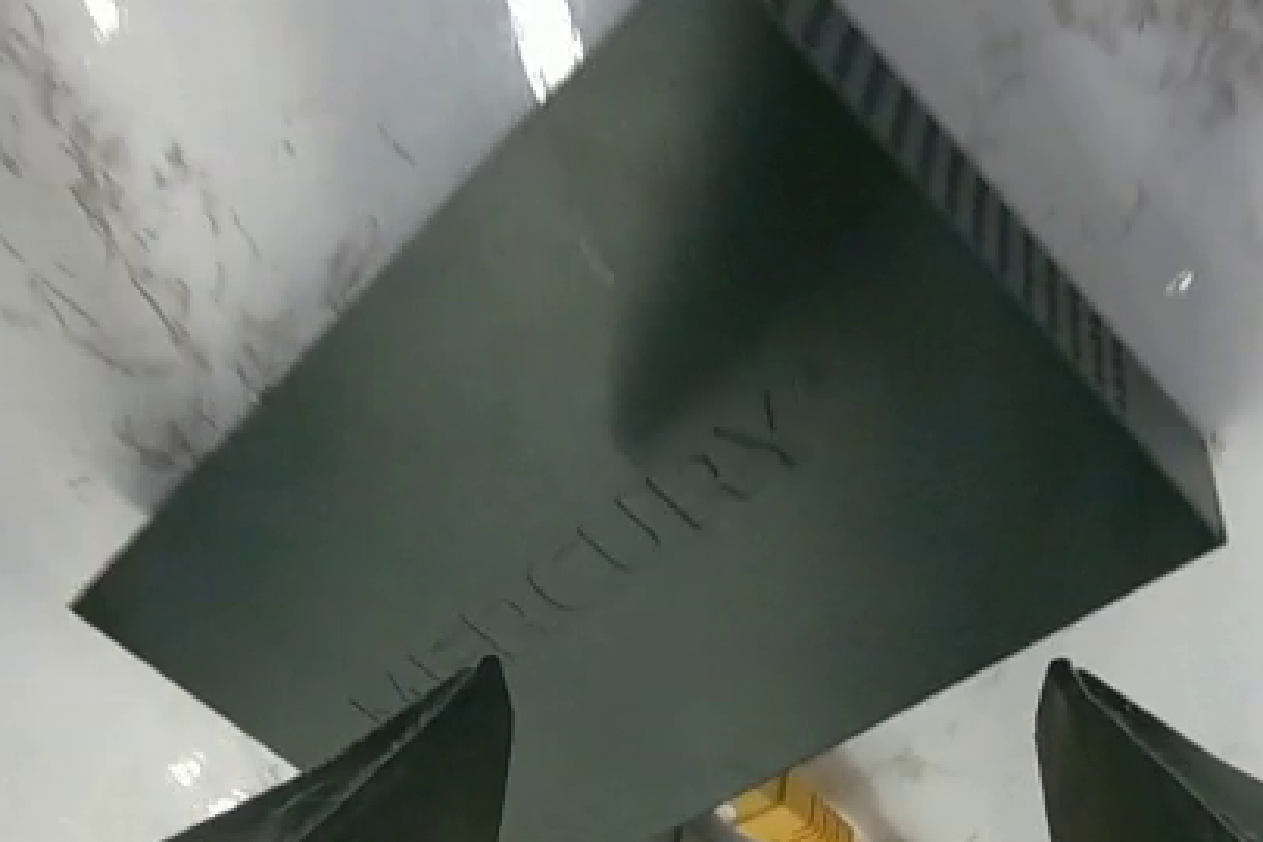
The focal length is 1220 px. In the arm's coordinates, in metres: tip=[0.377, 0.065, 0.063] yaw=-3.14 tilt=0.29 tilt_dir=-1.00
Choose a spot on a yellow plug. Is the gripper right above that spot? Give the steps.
Yellow plug: at (784, 815)
Spot straight below the gripper: (801, 552)
Offset right in the picture ≈ -0.004 m
Offset up in the picture ≈ -0.069 m
Picture right, in the arm's axes = (cos(yaw), sin(yaw)) = (cos(-3.14), sin(-3.14)) = (-1.000, -0.002)
Picture up, in the arm's axes = (-sin(yaw), cos(yaw)) = (0.002, -1.000)
Move = offset right * picture right + offset up * picture up = -0.004 * (-1.000, -0.002) + (-0.069) * (0.002, -1.000) = (0.004, 0.069) m
Goal = tip + move = (0.377, 0.065) + (0.004, 0.069) = (0.381, 0.134) m
Distance to move = sqrt(0.004^2 + 0.069^2) = 0.069 m
Lined up (within 0.02 m)? 0.069 >= 0.02, so no
